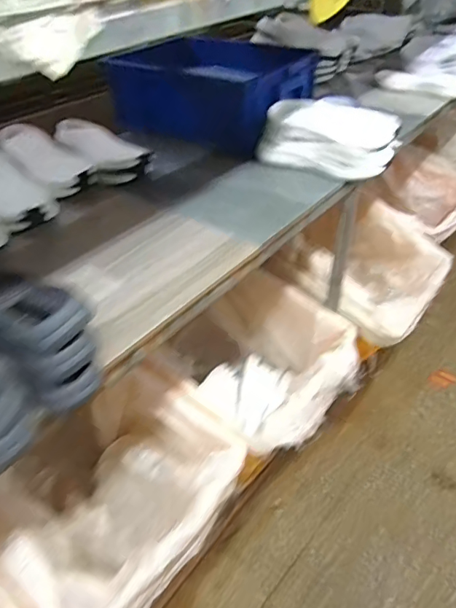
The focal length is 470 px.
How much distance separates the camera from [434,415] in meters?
1.689

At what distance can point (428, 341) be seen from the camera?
6.457 feet

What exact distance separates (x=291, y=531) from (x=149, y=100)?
1.235 m

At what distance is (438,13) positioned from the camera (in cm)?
208.6

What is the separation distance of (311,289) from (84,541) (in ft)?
2.975

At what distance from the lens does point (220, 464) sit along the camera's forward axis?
3.170ft

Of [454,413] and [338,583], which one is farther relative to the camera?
[454,413]

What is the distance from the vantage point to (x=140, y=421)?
1121 mm

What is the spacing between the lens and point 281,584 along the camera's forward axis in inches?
50.24

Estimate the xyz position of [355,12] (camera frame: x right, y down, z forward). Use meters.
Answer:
(0.558, -1.277, 2.066)

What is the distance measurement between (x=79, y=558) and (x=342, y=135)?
46.79 inches

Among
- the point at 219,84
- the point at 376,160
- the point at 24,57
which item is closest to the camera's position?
the point at 24,57

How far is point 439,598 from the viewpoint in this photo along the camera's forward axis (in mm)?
1239

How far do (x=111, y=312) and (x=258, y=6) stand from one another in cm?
45.1

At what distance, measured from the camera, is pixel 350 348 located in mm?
1238

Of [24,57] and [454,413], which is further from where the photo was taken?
[454,413]

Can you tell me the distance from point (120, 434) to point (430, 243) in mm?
1138

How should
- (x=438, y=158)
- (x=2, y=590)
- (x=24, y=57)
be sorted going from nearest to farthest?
(x=24, y=57) → (x=2, y=590) → (x=438, y=158)

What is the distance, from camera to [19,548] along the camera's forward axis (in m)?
0.802

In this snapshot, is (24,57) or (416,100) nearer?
(24,57)

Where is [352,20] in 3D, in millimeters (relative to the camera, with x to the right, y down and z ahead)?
(530, -1207, 2008)

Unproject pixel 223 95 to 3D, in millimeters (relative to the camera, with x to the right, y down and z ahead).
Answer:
(-9, -476, 1075)

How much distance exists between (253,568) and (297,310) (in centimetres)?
72.9
